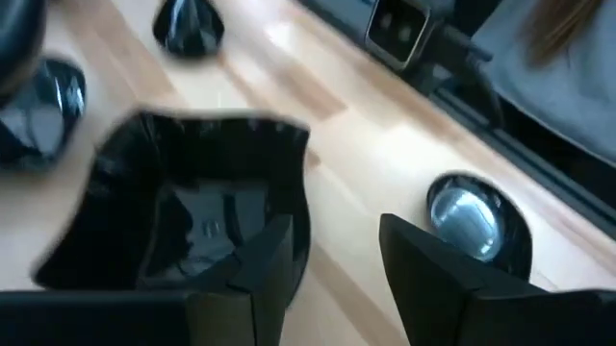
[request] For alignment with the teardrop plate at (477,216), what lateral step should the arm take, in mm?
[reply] 73 millimeters to the right.
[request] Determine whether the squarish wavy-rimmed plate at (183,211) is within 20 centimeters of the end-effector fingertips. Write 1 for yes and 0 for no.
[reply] 1
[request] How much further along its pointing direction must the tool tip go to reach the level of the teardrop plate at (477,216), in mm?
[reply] Approx. 42 millimeters.
